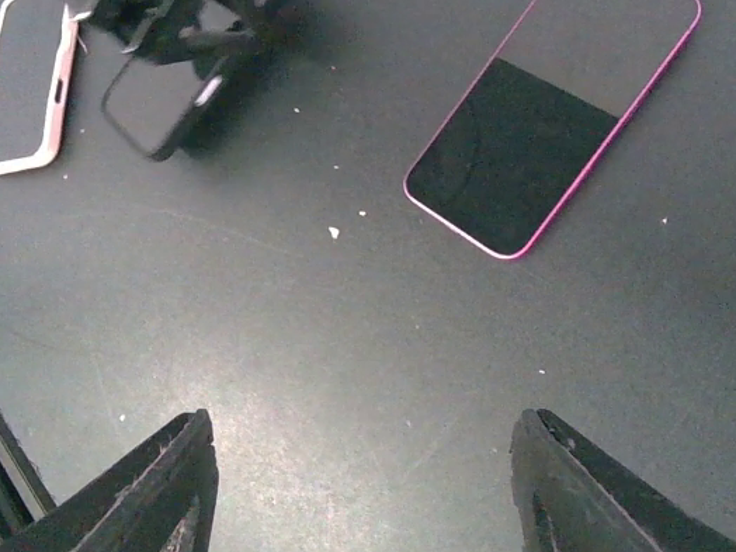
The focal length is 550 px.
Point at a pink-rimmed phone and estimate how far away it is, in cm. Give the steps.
Location: (568, 77)
Endpoints: (493, 55), (611, 141)
Apparent size = √((611 − 493)² + (141 − 55)²) = 146 px
Actual size ≈ 7.2 cm
Distance from the camera = focal length × actual size ÷ apparent size = 550 × 7.2 ÷ 146 = 27.1 cm
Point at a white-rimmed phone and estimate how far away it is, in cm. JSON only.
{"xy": [37, 30], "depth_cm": 40.9}
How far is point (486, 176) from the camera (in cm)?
26.1
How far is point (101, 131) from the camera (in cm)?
37.5
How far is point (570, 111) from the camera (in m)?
0.253
